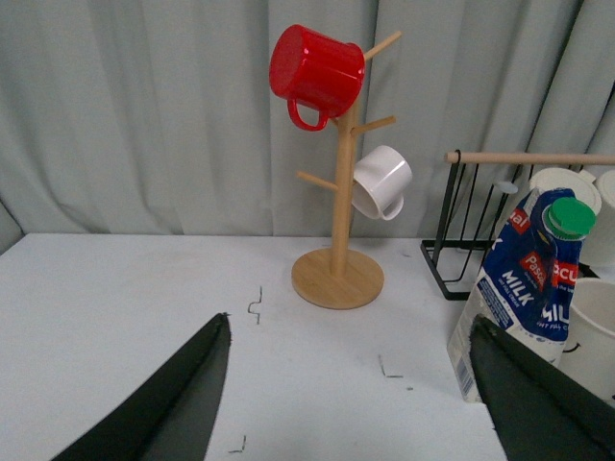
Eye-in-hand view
* **the milk along-axis offset from the jaw tips:** 18.5 centimeters
* **the milk L-R distance from jaws:** right 17.9 centimeters
